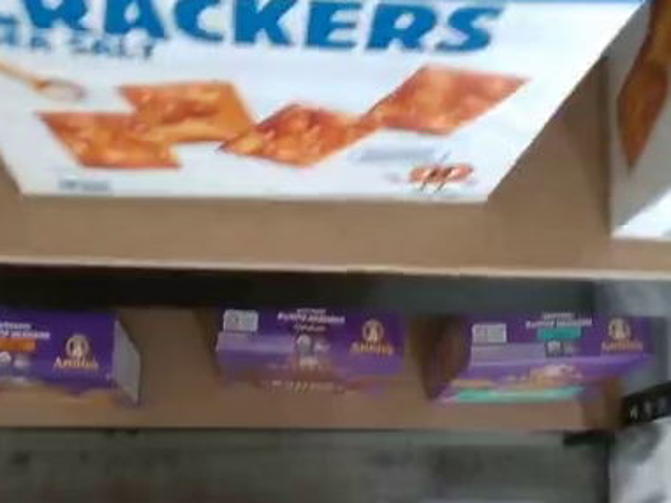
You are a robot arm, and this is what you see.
<question>What's the range from the camera to pixel (x=39, y=173) (cm)? Just the number.</question>
<answer>30.0</answer>
<question>Distance of pixel (x=206, y=363) from the lens (cm)? Just the number.</question>
<answer>96.7</answer>
<question>Can you tell how far pixel (x=626, y=132) is from the camera (cm)? Just the number.</question>
<answer>31.6</answer>
<question>How much distance separates the camera from pixel (x=596, y=76) (cm)? Just the number.</question>
<answer>34.3</answer>
<question>How far does pixel (x=405, y=444) lie from the point of view of this shot (cm)? Just the number.</question>
<answer>102.9</answer>
<question>what is distance of pixel (x=275, y=433) to the camera
Use cm. Just the number.</question>
<answer>102.3</answer>
